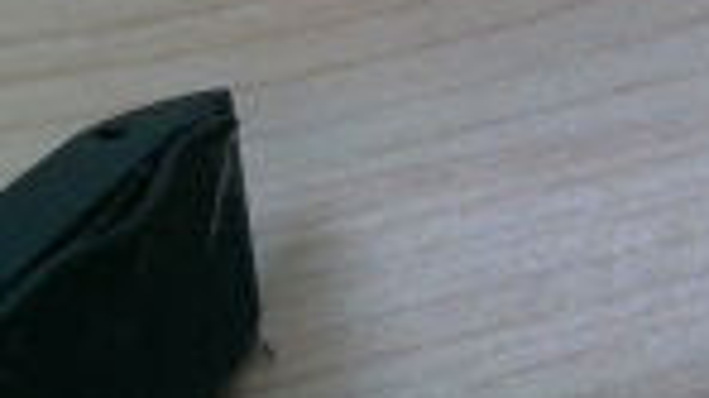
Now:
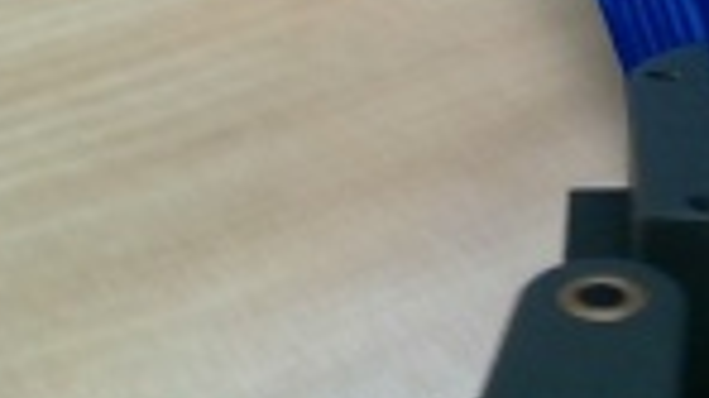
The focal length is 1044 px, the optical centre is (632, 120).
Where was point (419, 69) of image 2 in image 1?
out of view
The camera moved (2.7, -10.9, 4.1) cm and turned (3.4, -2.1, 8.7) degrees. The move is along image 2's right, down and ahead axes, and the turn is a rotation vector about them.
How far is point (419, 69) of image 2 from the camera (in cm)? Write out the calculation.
In image 1: out of view, so can't triangulate
Estimated depth ~ 12.9 cm
